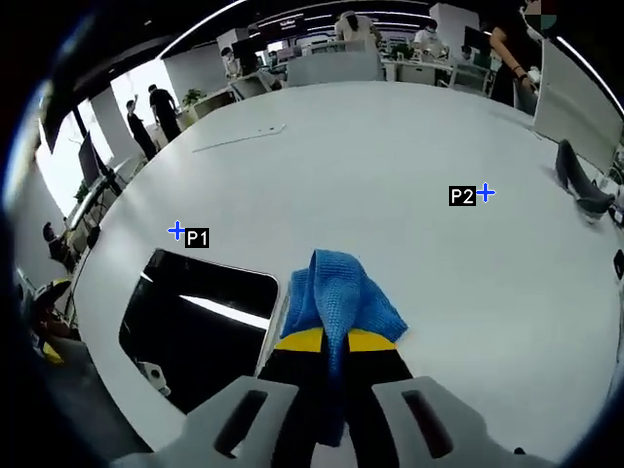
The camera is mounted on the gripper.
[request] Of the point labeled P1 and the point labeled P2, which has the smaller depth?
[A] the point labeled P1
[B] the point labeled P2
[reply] B
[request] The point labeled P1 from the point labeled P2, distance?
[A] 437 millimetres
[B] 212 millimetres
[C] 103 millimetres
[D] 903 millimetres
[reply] A
